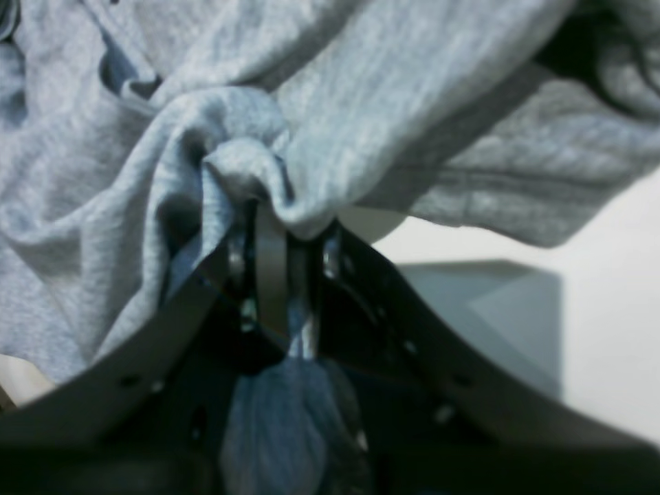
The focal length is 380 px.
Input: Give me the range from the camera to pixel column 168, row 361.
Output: It's about 2.4 inches away.
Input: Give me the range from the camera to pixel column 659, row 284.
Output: It's about 3.0 inches away.
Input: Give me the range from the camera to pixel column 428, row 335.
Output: It's about 2.7 inches away.
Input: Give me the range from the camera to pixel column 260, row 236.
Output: It's about 3.7 inches away.
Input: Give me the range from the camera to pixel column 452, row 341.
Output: It's about 2.6 inches away.
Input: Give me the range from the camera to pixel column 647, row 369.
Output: It's about 3.1 inches away.
